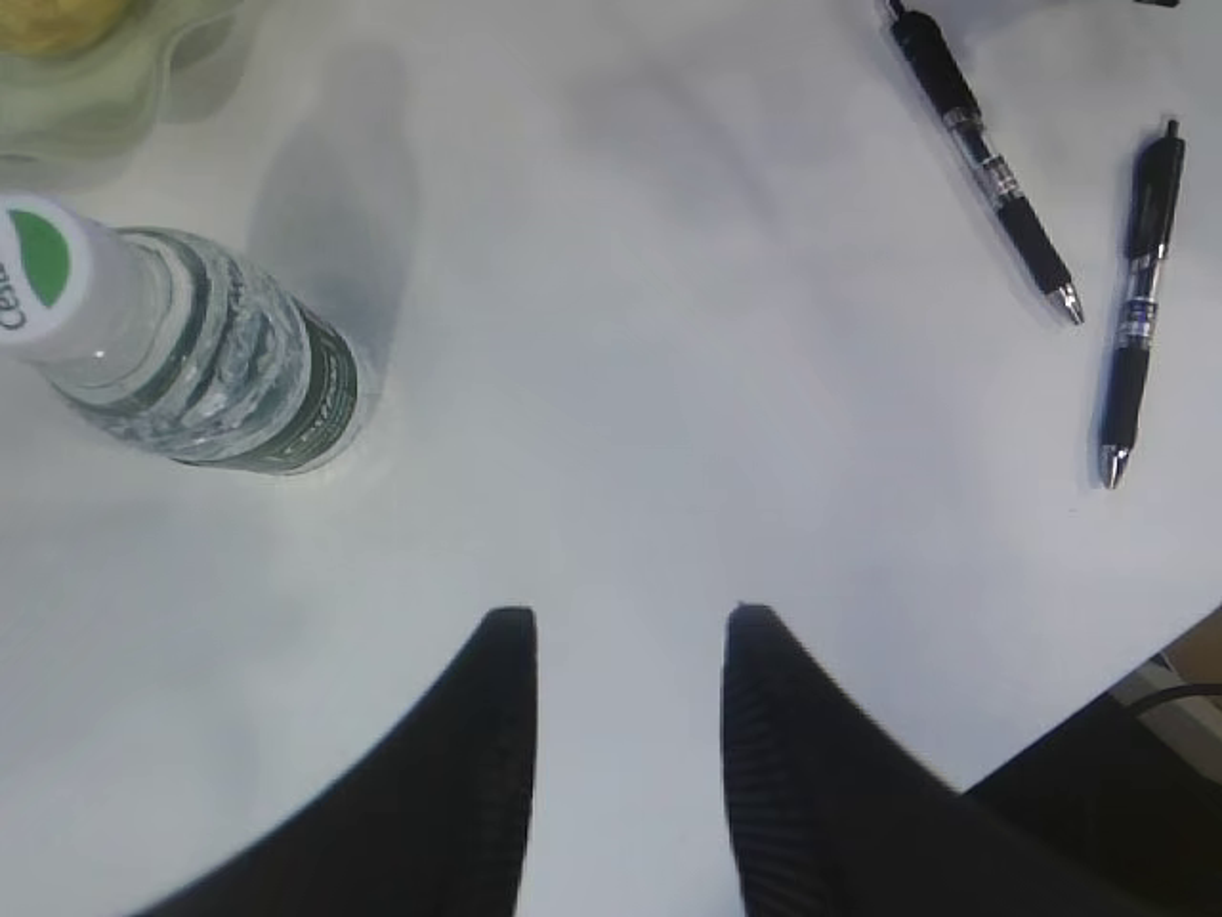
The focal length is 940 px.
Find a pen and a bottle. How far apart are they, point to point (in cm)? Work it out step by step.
Pen: at (1159, 167), depth ≈ 37.0 cm
Bottle: at (163, 335), depth ≈ 22.5 cm
Offset across the image ≈ 32.9 cm
Depth offset = 37.0 − 22.5 = 14.5 cm
Straight-line distance = √(offset across the image² + depth offset²) = √(32.9² + 14.5²) = 36.0 cm
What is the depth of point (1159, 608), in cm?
36.1
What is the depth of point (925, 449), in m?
0.366
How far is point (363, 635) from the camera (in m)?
0.357
